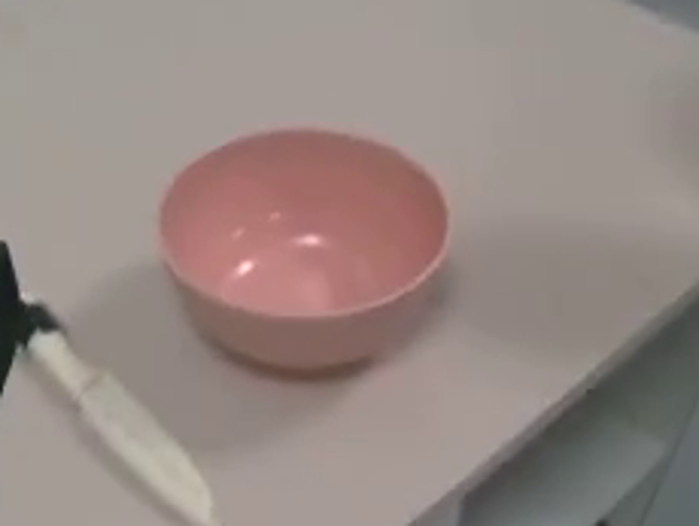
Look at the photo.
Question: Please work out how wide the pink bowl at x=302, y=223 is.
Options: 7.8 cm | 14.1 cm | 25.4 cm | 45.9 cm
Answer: 14.1 cm

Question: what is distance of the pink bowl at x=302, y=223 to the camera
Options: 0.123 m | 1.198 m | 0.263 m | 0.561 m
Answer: 0.561 m

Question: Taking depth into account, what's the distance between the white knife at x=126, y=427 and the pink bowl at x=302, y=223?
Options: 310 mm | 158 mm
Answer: 158 mm

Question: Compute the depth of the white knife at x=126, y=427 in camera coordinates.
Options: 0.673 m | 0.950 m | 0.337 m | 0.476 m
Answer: 0.476 m

